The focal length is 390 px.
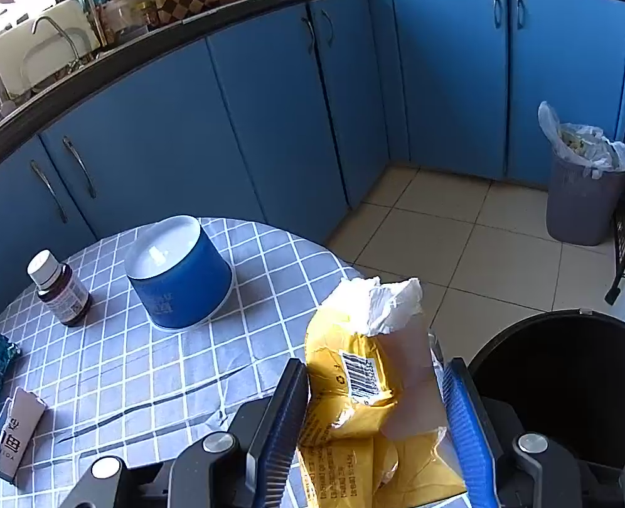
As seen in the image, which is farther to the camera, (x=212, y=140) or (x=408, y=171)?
(x=408, y=171)

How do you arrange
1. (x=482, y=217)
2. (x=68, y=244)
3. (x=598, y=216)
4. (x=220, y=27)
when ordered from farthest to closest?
(x=482, y=217) → (x=598, y=216) → (x=220, y=27) → (x=68, y=244)

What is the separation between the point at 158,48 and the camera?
1.960ft

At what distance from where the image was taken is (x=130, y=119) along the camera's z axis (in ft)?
1.943

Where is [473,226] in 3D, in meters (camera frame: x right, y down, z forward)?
(0.521, -0.096, 1.186)

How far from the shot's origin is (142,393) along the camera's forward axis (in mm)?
251

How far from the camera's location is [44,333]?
1.082 ft

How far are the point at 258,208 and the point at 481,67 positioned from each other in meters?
0.823

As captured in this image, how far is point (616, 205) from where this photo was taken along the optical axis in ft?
2.906

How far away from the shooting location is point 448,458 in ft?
0.319

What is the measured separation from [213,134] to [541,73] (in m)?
0.965

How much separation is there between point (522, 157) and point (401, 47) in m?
0.569

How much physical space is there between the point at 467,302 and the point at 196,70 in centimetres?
86.2

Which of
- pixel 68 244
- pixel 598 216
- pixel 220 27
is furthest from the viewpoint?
pixel 598 216

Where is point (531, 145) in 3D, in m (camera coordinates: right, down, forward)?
(0.725, -0.385, 1.129)

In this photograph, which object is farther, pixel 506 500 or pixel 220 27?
pixel 220 27

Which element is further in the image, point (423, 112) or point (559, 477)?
point (423, 112)

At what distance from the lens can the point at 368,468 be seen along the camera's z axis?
0.095 m

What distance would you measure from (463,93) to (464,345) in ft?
2.694

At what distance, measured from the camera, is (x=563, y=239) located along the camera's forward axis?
1039 mm

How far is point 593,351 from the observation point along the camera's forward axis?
11.30 inches

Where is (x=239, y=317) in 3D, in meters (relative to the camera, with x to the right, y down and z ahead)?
(-0.055, 0.046, 0.282)
